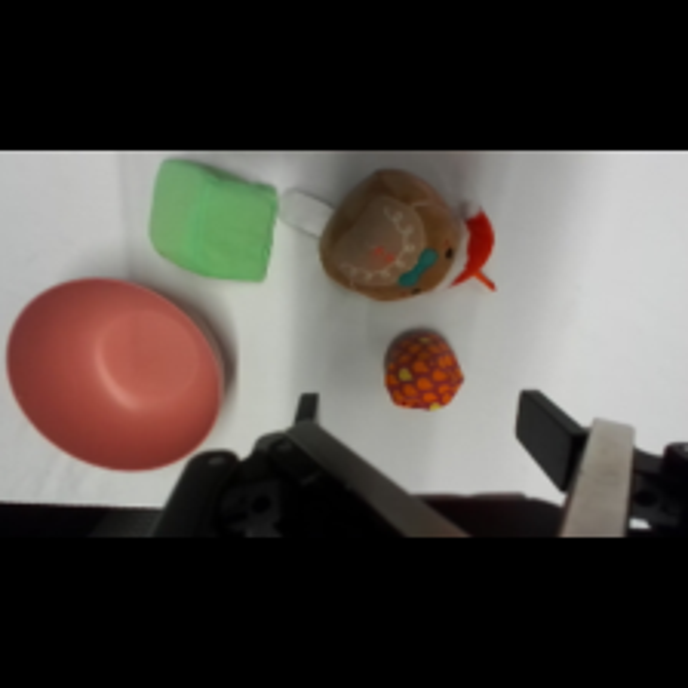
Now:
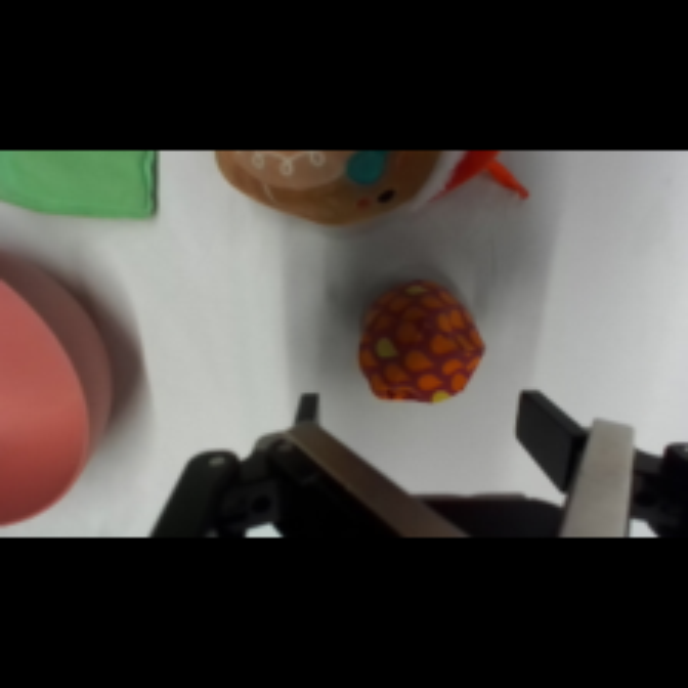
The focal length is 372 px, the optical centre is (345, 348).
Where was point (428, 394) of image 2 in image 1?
[428, 404]
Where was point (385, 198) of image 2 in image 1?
[415, 291]
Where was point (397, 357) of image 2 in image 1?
[412, 381]
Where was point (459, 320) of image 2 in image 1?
[449, 361]
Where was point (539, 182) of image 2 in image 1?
[501, 280]
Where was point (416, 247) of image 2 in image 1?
[425, 311]
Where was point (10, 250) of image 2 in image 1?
[163, 292]
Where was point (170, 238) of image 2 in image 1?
[270, 293]
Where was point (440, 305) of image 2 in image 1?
[439, 351]
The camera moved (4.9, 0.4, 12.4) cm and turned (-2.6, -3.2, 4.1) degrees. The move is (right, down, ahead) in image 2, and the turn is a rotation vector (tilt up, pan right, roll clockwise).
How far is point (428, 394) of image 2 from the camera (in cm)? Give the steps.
In image 1: (428, 404)
Lens distortion: small
Corrected for the turn = (428, 404) rotated by (2.6, 3.2, -4.1) degrees = (453, 381)
Disparity in x = 453 - 428 = 25 px
Pixels from centre = 453 - 345 = 108 px
Depth = (focal length * move right - pixels from centre * move ahead) / disparity = (372 * 4.9 - 108 * 12.4) / 25 = (1822.8 - 1339.2) / 25 = 483.6 / 25 = 19.3 cm
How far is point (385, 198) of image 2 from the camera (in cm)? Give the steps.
In image 1: (415, 291)
Lens distortion: small
Corrected for the turn = (415, 291) rotated by (2.6, 3.2, -4.1) degrees = (432, 267)
Disparity in y = 267 - 198 = 69 px
Pixels from centre = 267 - 348 = -81 px
Depth = (focal length * move down - pixels from centre * move ahead) / disparity = (372 * 0.4 - (-81) * 12.4) / 69 = (148.8 - (-1004.4)) / 69 = 1153.2 / 69 = 16.7 cm
